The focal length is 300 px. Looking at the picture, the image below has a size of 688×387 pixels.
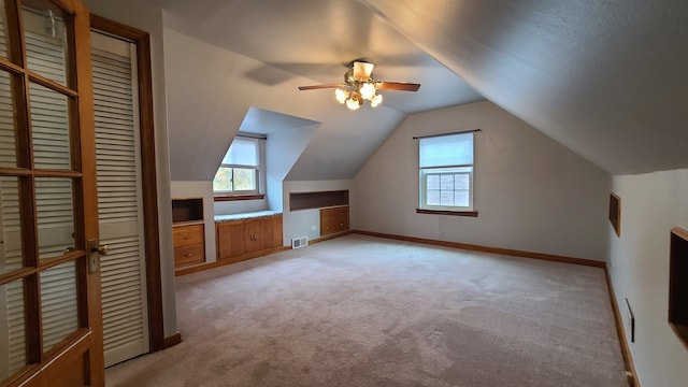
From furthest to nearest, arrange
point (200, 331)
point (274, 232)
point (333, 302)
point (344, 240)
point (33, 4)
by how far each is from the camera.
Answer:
point (344, 240) → point (274, 232) → point (333, 302) → point (200, 331) → point (33, 4)

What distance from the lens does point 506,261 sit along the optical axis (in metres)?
4.34

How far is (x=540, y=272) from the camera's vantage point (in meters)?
3.83

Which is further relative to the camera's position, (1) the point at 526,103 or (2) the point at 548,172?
(2) the point at 548,172

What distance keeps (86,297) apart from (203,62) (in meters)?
2.38

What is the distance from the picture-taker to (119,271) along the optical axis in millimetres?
2031

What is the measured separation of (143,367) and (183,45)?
8.38 feet

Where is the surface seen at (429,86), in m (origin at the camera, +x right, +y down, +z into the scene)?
(1.13, -1.42, 4.02)

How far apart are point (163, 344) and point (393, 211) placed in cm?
453

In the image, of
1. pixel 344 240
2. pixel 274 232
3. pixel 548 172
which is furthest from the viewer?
pixel 344 240

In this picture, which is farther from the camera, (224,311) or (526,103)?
(224,311)

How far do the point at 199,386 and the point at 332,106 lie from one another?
3.61 metres

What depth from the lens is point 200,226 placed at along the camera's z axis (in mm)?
4145

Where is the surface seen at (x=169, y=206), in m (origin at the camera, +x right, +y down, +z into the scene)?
(-1.30, 0.10, 2.26)

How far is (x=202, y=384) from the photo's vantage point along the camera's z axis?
1853mm

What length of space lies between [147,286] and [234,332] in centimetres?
75

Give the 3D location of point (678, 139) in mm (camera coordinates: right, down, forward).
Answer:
(945, -153, 858)

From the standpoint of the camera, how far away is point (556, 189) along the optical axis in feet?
14.0

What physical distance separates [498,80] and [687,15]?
1632 mm

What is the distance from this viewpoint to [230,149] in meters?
5.12

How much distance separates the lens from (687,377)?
1.02 m

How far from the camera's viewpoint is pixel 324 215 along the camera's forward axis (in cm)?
602
